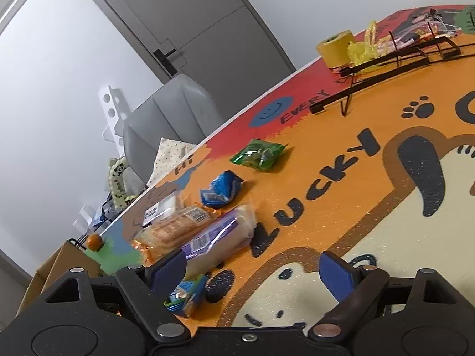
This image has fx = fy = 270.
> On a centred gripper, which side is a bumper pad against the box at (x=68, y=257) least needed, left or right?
right
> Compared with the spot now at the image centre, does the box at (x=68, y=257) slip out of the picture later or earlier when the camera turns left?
later
